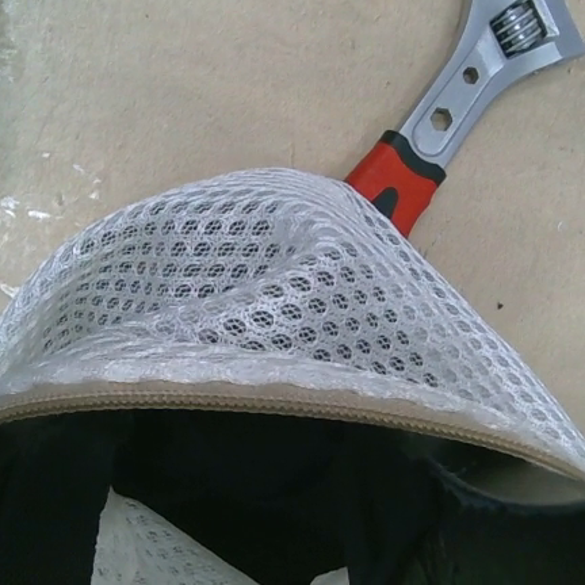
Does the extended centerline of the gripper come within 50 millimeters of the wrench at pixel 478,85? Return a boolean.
false
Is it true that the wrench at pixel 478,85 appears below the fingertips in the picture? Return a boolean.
False.
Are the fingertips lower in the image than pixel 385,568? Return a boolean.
False.
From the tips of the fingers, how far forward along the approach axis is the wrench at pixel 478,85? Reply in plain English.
The forward offset of the wrench at pixel 478,85 from the gripper's fingertips along the tool axis is 121 millimeters.
